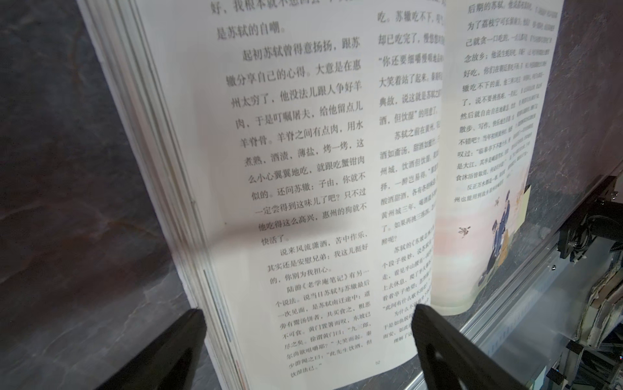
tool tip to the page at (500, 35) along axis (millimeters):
97
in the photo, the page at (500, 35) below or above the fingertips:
above
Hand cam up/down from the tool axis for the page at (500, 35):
up
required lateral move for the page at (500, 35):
right
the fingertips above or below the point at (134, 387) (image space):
above
